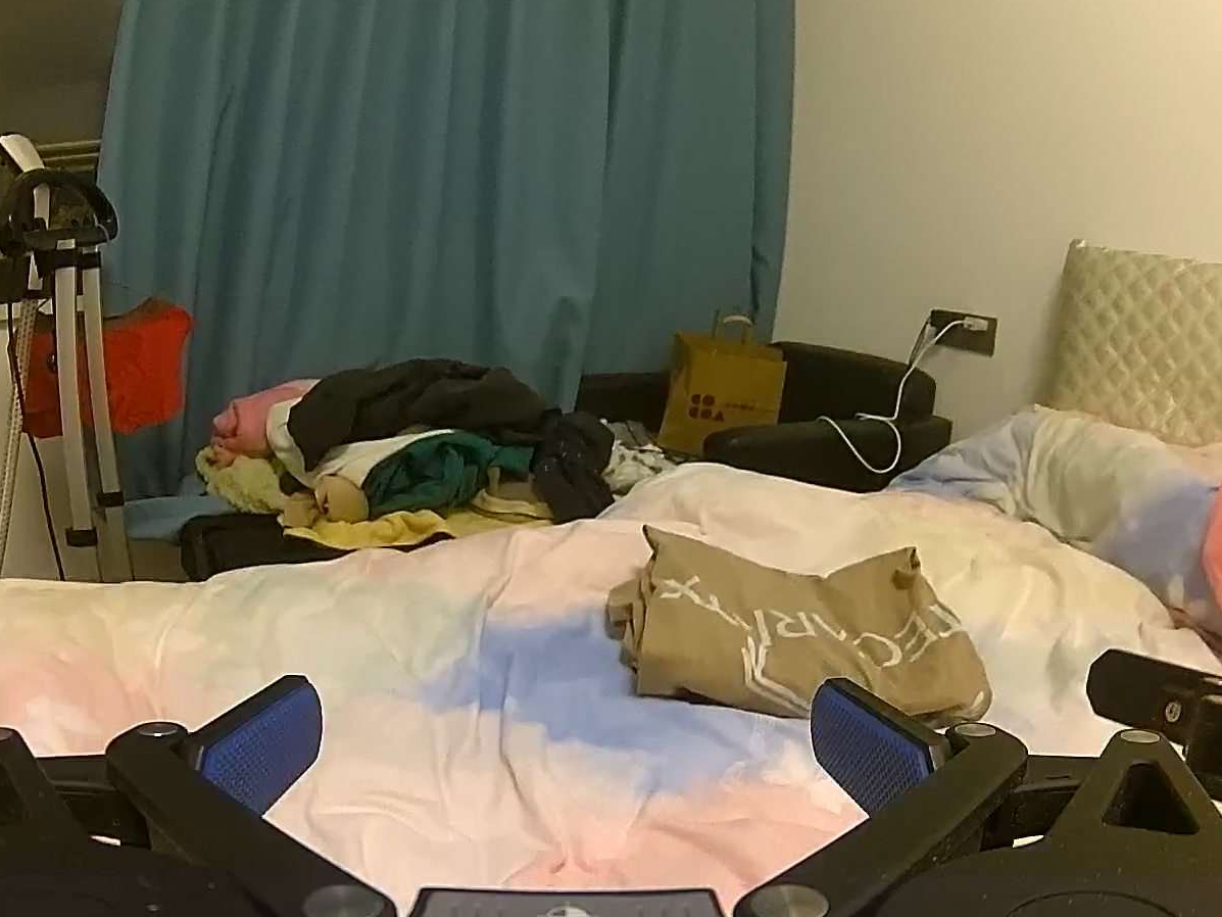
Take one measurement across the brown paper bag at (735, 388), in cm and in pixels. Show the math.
Real span ≈ 28.0 cm
Endpoints: (671, 377), (781, 396)
Span in the image = √((781 − 671)² + (396 − 377)²) = 112 px
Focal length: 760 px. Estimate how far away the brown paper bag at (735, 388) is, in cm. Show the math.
Distance = focal length × real span ÷ span in the image = 760 × 28.0 ÷ 112 = 190.0 cm
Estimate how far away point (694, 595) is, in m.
0.600
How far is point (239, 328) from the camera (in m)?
1.486
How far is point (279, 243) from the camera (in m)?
1.504
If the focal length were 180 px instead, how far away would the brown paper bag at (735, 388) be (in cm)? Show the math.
Distance = focal length × real span ÷ span in the image = 180 × 28.0 ÷ 112 = 45.0 cm
